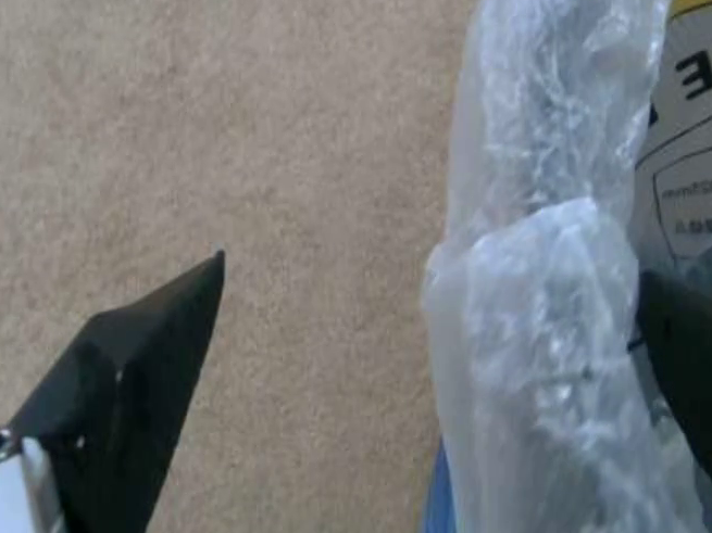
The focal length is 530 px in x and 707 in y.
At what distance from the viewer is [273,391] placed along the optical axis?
345 mm

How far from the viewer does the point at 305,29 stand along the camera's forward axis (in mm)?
420

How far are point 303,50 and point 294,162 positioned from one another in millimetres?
73

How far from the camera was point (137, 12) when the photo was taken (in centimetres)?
45.8

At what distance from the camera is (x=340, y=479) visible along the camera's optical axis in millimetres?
321

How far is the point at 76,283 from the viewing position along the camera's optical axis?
393mm

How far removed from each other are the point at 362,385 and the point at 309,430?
3.9cm

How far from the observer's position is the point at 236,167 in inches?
15.62

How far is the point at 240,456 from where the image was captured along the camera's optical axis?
33.6 cm

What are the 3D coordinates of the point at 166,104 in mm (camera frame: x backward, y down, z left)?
(-425, -94, 145)

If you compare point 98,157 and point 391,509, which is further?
point 98,157

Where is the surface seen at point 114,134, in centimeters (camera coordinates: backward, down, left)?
(-42.6, -7.7, 18.6)

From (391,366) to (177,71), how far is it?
0.823ft

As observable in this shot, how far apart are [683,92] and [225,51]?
333 mm

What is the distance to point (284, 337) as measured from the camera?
35.3cm

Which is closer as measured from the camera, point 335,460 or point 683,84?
point 683,84

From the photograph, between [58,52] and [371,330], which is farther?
[58,52]

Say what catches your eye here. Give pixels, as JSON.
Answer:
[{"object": "crinkled translucent bag", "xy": [562, 352]}]
